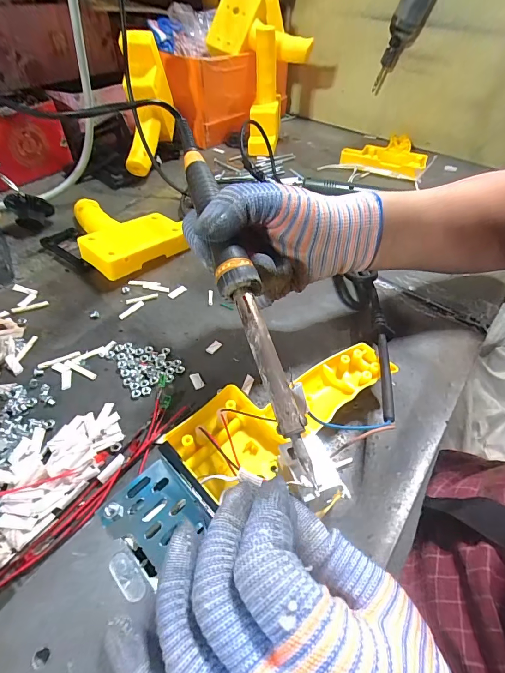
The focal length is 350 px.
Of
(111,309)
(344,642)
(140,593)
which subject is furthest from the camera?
(111,309)

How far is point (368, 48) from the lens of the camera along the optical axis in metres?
0.625

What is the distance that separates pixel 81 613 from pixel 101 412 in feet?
0.393

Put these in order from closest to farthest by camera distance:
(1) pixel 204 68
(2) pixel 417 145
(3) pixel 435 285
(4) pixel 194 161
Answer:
(4) pixel 194 161 < (3) pixel 435 285 < (1) pixel 204 68 < (2) pixel 417 145

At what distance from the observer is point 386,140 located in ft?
2.175

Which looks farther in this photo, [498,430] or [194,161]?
[498,430]

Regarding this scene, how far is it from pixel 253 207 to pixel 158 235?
0.637 feet

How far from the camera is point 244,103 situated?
61.7 cm

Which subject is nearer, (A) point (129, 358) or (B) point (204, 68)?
(A) point (129, 358)

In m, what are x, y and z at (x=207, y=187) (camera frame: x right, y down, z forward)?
(-0.029, -0.096, 0.229)

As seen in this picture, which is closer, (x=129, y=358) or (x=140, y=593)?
(x=140, y=593)

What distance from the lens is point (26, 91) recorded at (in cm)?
50.5

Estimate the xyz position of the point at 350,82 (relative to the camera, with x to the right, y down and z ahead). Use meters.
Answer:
(0.183, -0.474, 0.661)

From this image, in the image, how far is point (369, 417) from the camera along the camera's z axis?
0.871 feet

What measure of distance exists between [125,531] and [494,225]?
345 mm

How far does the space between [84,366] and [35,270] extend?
151 millimetres

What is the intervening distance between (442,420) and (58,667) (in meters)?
0.268

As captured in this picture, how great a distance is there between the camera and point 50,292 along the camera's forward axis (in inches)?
13.46

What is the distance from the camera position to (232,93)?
58.9 centimetres

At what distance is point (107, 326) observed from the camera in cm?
31.5

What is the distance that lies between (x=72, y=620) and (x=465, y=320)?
37.1 centimetres

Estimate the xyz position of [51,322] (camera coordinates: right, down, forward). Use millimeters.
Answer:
(-181, -12, 318)

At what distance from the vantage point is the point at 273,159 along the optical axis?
1.811 ft
